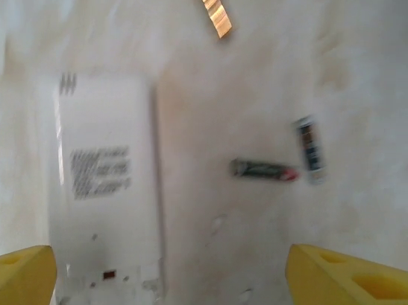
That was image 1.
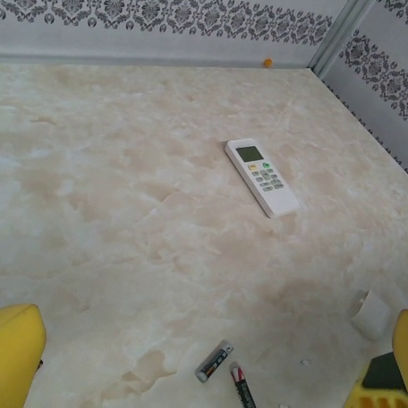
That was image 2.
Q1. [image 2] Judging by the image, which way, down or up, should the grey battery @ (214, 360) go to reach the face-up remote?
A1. up

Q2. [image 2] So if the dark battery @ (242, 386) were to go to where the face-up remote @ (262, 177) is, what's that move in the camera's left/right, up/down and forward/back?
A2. right by 4.0 centimeters / up by 19.4 centimeters / forward by 17.2 centimeters

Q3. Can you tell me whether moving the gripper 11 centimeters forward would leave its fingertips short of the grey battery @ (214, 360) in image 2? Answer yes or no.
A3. yes

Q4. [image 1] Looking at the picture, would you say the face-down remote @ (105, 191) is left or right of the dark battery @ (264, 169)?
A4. left

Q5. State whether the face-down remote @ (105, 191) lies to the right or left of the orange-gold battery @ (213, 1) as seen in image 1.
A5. left

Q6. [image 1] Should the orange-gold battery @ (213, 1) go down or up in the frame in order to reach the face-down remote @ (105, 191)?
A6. down

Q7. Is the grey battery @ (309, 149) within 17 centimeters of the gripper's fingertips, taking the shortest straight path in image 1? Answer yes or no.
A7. yes

